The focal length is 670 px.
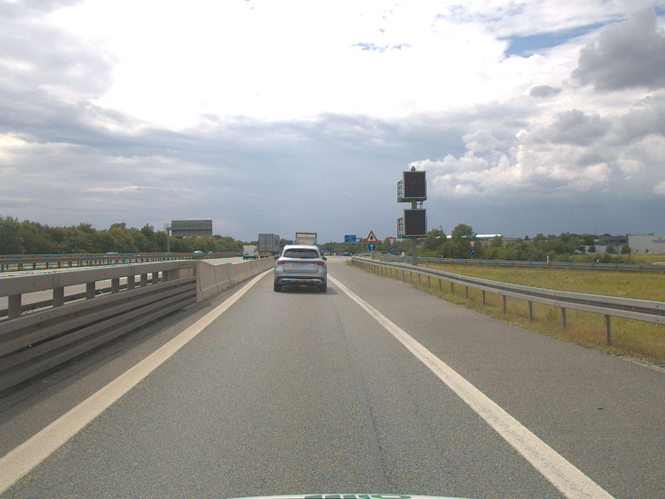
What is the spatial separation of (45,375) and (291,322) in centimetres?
632

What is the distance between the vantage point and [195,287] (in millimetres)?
18036

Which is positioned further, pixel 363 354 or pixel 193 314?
pixel 193 314

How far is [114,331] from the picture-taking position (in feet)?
33.6

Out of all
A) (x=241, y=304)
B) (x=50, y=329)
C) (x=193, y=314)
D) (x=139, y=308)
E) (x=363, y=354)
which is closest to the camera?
(x=50, y=329)

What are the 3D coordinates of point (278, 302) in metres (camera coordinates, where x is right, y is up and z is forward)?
(-1.52, -1.42, 19.03)

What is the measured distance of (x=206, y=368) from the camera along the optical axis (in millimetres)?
8484

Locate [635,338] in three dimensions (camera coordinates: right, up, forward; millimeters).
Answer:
(5636, -1572, 12590)

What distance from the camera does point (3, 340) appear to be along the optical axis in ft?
21.5

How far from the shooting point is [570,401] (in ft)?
22.5

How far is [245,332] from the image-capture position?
39.5 ft

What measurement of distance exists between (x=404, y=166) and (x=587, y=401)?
1412 inches

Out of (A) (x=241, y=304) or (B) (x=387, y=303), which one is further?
(B) (x=387, y=303)

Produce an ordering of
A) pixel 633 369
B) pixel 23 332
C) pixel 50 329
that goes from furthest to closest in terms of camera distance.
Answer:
pixel 633 369, pixel 50 329, pixel 23 332

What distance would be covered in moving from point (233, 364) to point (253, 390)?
5.70 feet

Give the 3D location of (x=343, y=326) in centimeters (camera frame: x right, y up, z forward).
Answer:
(23, -144, 1317)

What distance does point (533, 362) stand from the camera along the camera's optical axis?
30.1ft

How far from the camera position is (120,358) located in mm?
9181

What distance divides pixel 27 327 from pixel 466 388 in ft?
15.7

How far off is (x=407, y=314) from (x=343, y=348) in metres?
5.66

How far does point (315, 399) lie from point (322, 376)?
130 cm

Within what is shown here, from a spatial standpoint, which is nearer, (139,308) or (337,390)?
(337,390)

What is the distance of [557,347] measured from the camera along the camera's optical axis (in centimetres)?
1070
